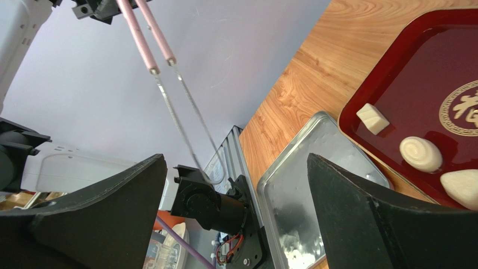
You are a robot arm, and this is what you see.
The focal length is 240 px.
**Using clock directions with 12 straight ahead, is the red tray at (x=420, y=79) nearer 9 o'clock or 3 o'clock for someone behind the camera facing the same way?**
3 o'clock.

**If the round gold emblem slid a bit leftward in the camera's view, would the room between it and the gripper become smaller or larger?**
Smaller.

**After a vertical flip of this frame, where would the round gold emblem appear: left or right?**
Right.

